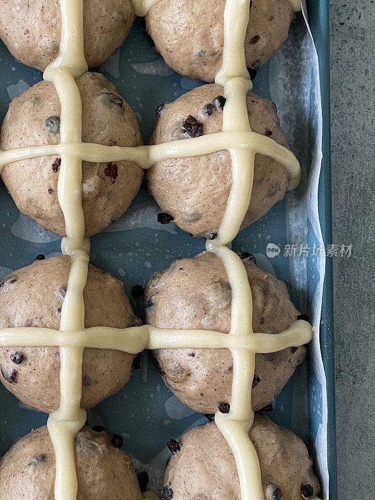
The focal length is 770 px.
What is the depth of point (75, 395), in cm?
33.1
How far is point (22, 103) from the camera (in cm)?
34.4
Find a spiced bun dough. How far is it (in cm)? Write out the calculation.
Pixel: (213, 312)
Edge pixels: (172, 264), (268, 403)
Size in the image = √((268 − 172)² + (403 − 264)²) = 169 px
True size ≈ 7.5 cm
Distance from the camera = focal length × true size / size in the image = 770 × 7.5 / 169 = 34.2 cm
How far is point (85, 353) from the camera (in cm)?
33.1
